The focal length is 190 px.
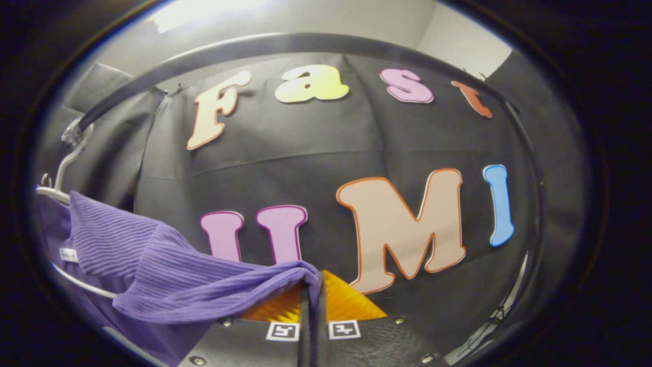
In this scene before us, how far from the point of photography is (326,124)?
0.47 metres

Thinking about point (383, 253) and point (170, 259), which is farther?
point (383, 253)

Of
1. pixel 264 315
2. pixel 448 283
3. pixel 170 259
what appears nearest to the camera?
pixel 264 315

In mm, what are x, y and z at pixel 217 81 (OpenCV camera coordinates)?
(-471, -545, 592)

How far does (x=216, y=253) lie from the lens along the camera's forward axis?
37.3 centimetres

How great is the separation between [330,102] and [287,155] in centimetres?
24.2

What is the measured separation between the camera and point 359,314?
2.75 inches

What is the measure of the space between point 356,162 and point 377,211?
0.454 feet

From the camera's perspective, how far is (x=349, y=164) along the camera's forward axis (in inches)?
16.47

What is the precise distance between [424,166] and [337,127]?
253 millimetres

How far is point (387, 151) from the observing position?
43.4 cm

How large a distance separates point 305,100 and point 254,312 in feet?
1.90

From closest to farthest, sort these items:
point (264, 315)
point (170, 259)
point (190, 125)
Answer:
point (264, 315) → point (170, 259) → point (190, 125)

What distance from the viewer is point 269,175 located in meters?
0.42

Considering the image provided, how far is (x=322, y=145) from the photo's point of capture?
0.44 metres

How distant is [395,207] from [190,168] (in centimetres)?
58.1

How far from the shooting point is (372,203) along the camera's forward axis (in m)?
0.38

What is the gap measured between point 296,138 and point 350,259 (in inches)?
14.01

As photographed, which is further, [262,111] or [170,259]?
[262,111]

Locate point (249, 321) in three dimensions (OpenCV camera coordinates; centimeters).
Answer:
(-3.3, 7.0, 5.3)

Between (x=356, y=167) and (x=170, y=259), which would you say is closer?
(x=170, y=259)

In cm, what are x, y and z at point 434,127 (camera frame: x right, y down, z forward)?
(34.3, -20.3, 47.5)

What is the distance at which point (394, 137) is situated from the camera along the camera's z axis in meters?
0.45
